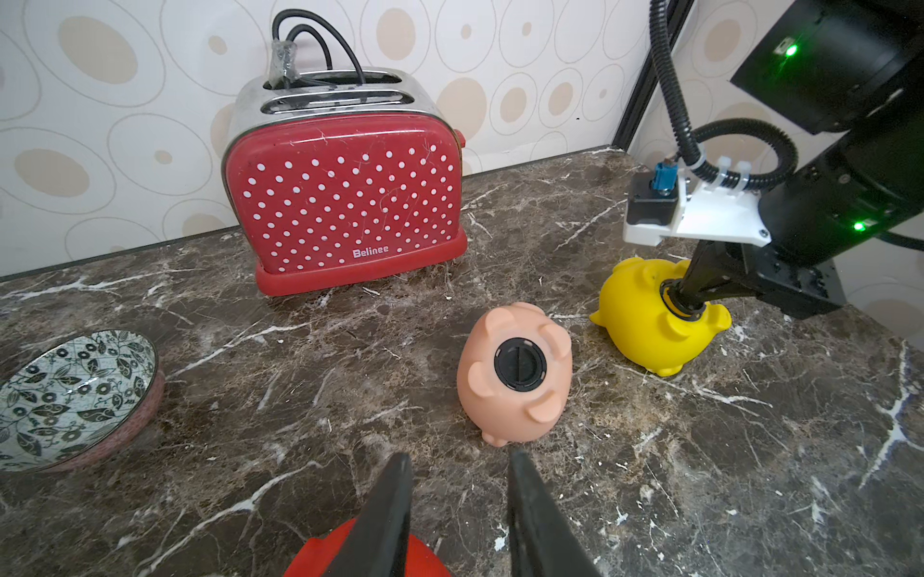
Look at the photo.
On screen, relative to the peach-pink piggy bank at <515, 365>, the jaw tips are lower.
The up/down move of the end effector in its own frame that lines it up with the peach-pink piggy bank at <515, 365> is 8.8 cm down.
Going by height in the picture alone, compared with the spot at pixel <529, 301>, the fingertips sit lower.
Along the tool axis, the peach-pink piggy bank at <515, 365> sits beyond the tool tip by 15.2 cm.
